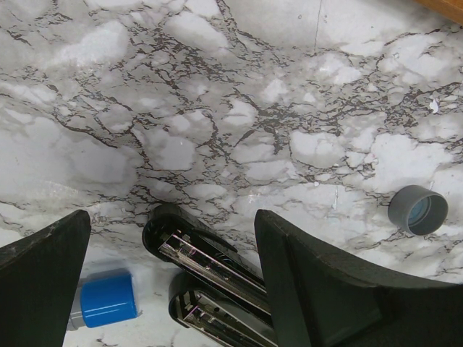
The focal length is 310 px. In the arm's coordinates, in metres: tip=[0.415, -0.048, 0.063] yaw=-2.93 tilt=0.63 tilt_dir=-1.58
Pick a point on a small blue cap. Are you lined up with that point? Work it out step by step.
Small blue cap: at (108, 296)
Where the gripper would land if lowered vertically: (164, 188)
Offset right in the picture: about -0.037 m
Offset up in the picture: about -0.061 m
Picture right, in the arm's axes = (cos(yaw), sin(yaw)) = (cos(-2.93), sin(-2.93)) = (-0.978, -0.210)
Picture up, in the arm's axes = (-sin(yaw), cos(yaw)) = (0.210, -0.978)
Move = offset right * picture right + offset up * picture up = -0.037 * (-0.978, -0.210) + (-0.061) * (0.210, -0.978) = (0.023, 0.067) m
New position = tip + move = (0.415, -0.048) + (0.023, 0.067) = (0.438, 0.019) m
Length of the move = sqrt(0.023^2 + 0.067^2) = 0.071 m
Lined up (within 0.02 m)? 0.071 >= 0.02, so no
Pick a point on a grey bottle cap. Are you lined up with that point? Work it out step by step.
Grey bottle cap: at (419, 206)
Where the gripper would land if lowered vertically: (164, 188)
Offset right in the picture: about 0.182 m
Offset up in the picture: about -0.022 m
Picture right, in the arm's axes = (cos(yaw), sin(yaw)) = (cos(-2.93), sin(-2.93)) = (-0.978, -0.210)
Picture up, in the arm's axes = (-sin(yaw), cos(yaw)) = (0.210, -0.978)
Move = offset right * picture right + offset up * picture up = 0.182 * (-0.978, -0.210) + (-0.022) * (0.210, -0.978) = (-0.183, -0.017) m
New position = tip + move = (0.415, -0.048) + (-0.183, -0.017) = (0.232, -0.065) m
Length of the move = sqrt((-0.183)^2 + (-0.017)^2) = 0.184 m
Lined up (within 0.02 m)? 0.184 >= 0.02, so no
